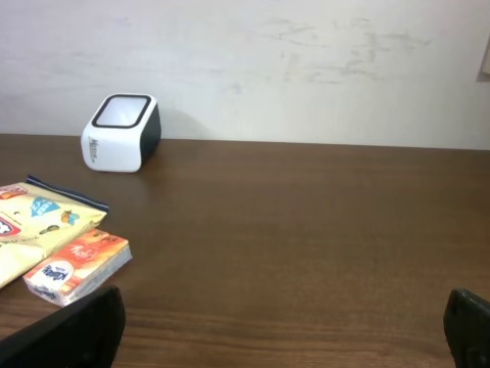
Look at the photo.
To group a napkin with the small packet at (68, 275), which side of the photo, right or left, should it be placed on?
left

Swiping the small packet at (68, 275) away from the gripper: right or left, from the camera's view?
left

